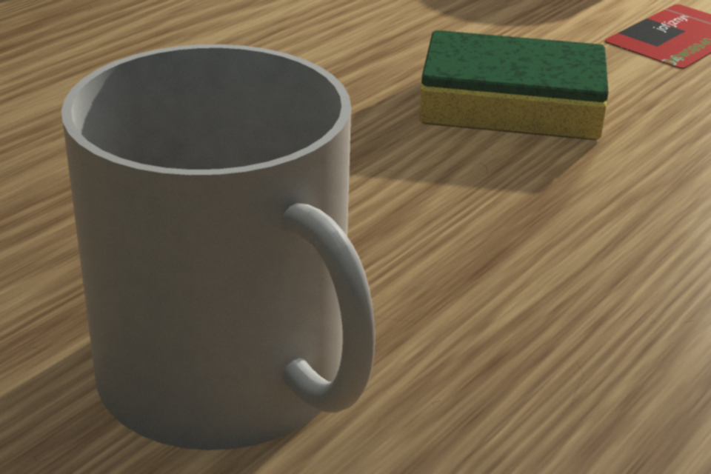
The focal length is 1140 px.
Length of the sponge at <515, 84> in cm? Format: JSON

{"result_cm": 9.2}

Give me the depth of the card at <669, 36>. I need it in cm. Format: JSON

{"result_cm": 69.2}

